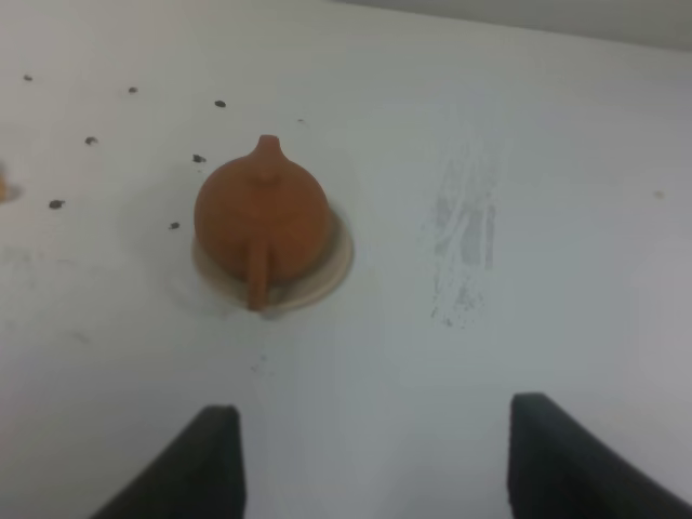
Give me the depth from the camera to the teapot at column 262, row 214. approx. 39.6 centimetres
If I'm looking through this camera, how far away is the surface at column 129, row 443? approx. 11.4 centimetres
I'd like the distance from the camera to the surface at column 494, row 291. approx. 44.8 centimetres
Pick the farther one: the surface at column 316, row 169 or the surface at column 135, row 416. the surface at column 316, row 169
